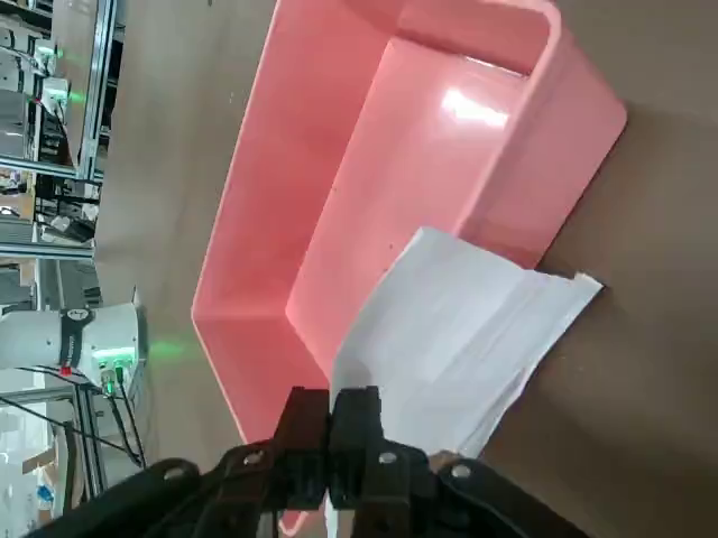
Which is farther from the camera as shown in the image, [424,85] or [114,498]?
[424,85]

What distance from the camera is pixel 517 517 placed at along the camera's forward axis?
0.270 ft

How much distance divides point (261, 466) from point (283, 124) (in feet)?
1.048

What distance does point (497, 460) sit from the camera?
277 millimetres

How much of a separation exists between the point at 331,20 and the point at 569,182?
23.1 cm

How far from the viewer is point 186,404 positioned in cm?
72.2

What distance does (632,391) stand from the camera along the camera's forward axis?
22.0cm

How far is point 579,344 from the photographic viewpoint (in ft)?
0.791

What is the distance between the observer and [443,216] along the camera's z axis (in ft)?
1.038

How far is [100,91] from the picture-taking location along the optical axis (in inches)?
69.24

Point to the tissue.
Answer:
(454,342)

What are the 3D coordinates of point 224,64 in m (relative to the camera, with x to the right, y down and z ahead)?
(-0.208, -0.317, 0.653)

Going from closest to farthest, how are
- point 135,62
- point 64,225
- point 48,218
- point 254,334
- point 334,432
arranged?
point 334,432
point 254,334
point 135,62
point 64,225
point 48,218

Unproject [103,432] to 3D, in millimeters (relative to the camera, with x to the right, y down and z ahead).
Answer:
(-954, 586, 1587)

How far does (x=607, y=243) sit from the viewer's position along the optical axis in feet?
0.761

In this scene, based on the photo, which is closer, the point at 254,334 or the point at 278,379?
the point at 278,379

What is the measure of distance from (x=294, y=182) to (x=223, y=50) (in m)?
0.393
